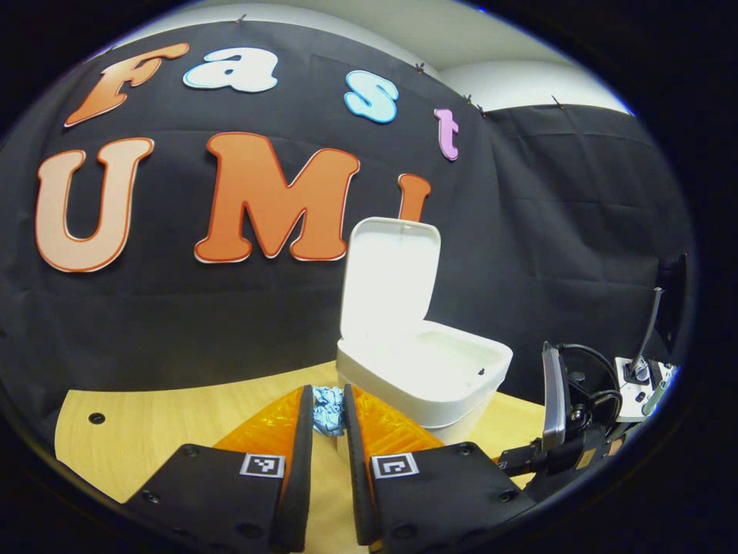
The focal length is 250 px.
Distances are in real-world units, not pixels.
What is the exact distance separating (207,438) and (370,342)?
400mm

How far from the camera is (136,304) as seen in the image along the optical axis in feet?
1.013

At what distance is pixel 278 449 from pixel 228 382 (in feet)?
1.853

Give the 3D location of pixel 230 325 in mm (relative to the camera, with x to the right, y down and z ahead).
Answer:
(-296, 121, 460)

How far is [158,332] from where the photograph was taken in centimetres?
35.0

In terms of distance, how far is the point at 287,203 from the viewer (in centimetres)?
48.3

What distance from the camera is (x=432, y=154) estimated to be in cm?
76.5

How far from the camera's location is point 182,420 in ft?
1.058

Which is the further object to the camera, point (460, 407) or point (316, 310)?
point (316, 310)

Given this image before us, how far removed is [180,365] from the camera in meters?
0.393

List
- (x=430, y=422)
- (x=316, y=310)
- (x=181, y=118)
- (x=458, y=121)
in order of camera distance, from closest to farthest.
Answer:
(x=430, y=422)
(x=181, y=118)
(x=316, y=310)
(x=458, y=121)

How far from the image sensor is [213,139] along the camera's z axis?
1.096 ft

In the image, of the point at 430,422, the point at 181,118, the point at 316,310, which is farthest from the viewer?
the point at 316,310

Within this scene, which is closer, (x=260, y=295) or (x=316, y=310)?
(x=260, y=295)

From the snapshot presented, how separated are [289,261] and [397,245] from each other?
0.899 ft

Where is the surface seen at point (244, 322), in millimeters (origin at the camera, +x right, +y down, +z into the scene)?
(-270, 115, 482)

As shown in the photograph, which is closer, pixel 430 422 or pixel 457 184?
pixel 430 422

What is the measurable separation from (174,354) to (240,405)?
20.1 centimetres

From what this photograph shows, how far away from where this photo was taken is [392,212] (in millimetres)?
698

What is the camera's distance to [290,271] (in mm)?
531

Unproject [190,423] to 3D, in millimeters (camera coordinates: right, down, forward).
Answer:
(-357, 357, 325)

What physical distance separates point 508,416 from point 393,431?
1.919 ft

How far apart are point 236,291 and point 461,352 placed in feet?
1.463
